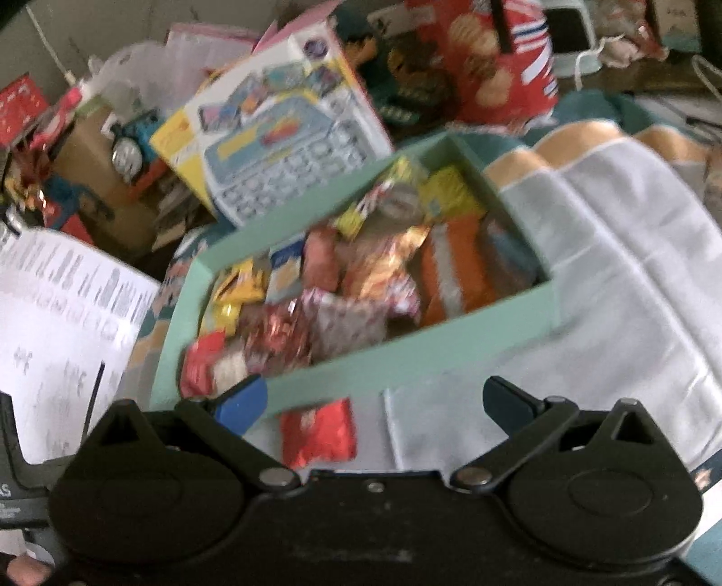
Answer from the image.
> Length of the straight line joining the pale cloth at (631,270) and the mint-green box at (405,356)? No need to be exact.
About 20cm.
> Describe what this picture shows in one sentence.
A black two-fingered gripper is in front of an open mint-green box full of colourful wrapped snacks on a pale cloth, with a red packet lying just outside the box and assorted clutter behind it.
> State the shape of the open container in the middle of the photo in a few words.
Rectangular, with low sides
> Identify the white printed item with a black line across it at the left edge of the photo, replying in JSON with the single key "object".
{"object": "sheet of paper"}
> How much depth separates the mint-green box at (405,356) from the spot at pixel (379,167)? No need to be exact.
About 14cm.
